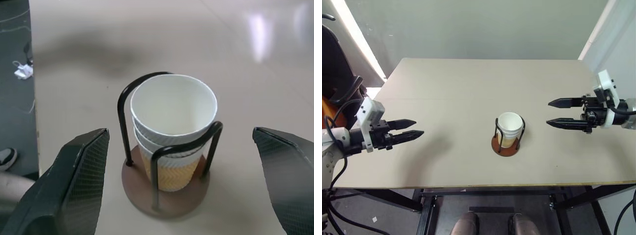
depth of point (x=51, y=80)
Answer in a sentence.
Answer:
The distance from the camera to point (x=51, y=80) is 41.6 cm.
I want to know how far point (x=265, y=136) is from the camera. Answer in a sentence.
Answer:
The camera is separated from point (x=265, y=136) by 9.4 cm.
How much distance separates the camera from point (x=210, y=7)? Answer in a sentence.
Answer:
Measured from the camera, point (x=210, y=7) is 57.3 cm away.
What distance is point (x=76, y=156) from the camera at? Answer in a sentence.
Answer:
From the lens, point (x=76, y=156) is about 7.3 cm away.
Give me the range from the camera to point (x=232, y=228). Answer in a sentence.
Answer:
From the lens, point (x=232, y=228) is about 26.1 cm away.
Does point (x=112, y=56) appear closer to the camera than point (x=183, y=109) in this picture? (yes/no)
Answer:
No
